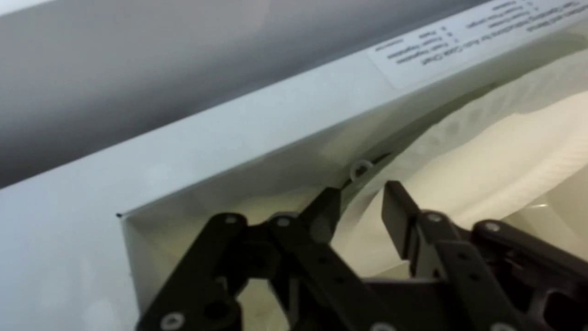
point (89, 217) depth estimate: 0.12 m
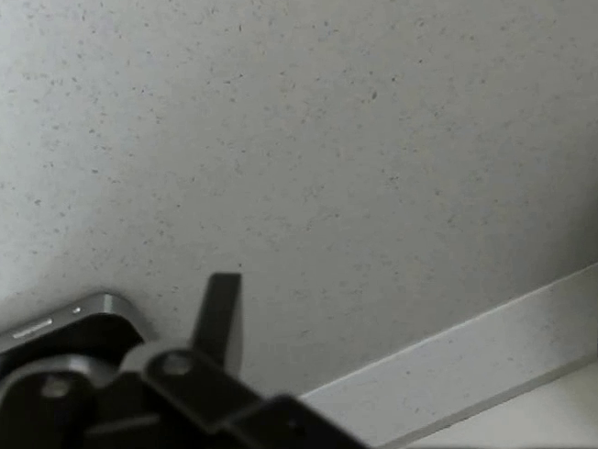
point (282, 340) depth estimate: 0.72 m
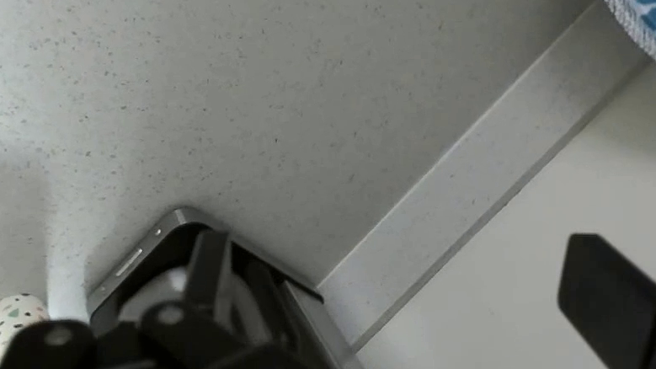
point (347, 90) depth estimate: 0.66 m
